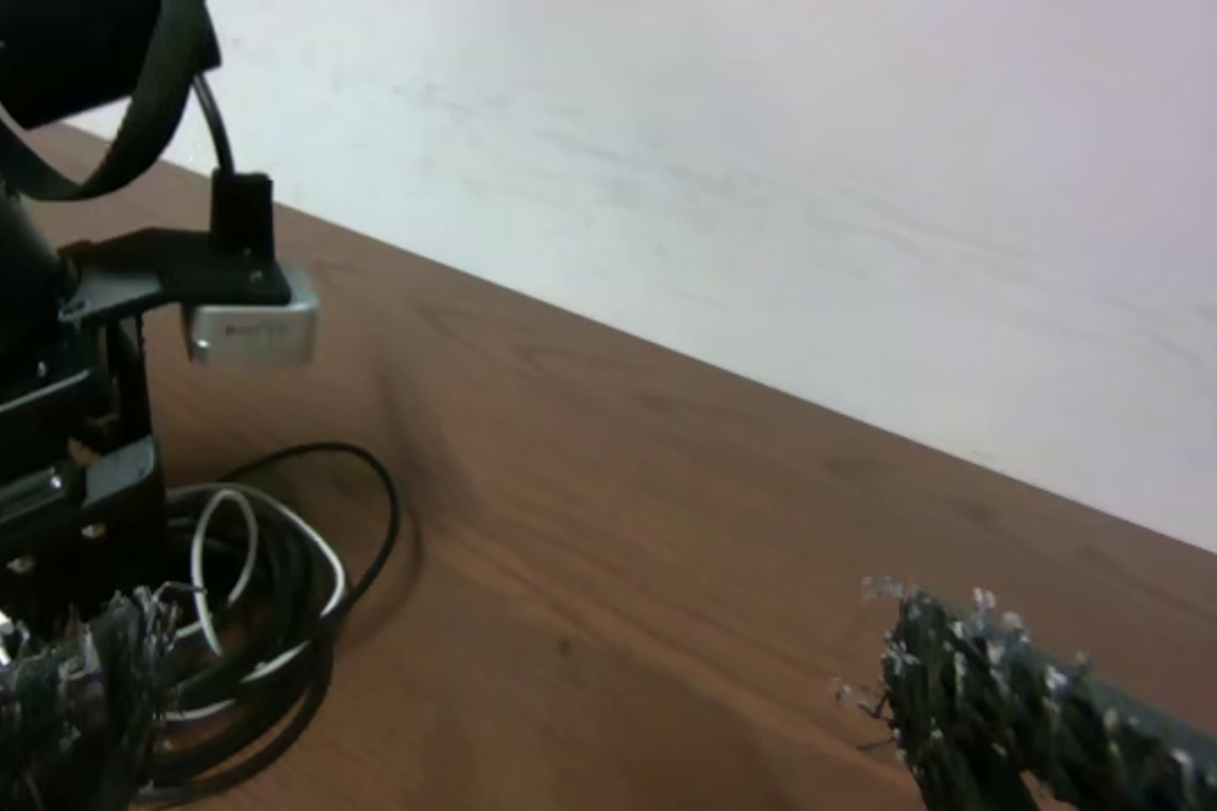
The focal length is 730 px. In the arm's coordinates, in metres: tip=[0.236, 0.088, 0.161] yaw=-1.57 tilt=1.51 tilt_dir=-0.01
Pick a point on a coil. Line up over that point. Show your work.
Coil: at (278, 591)
Where the gripper would land: below the picture
Error right in the picture ≈ -0.068 m
Error up in the picture ≈ 0.158 m
Picture right, in the arm's axes = (cos(yaw), sin(yaw)) = (cos(-1.57), sin(-1.57)) = (0.001, -1.000)
Picture up, in the arm's axes = (-sin(yaw), cos(yaw)) = (1.000, 0.001)
Move = error right × picture right + error up × picture up = -0.068 × (0.001, -1.000) + 0.158 × (1.000, 0.001) = (0.158, 0.068) m
Goal = tip + move = (0.236, 0.088) + (0.158, 0.068) = (0.394, 0.156) m
Length of the move = √(0.158² + 0.068²) = 0.172 m
Lined up before moving (within 0.02 m)? 0.172 ≥ 0.02, so no
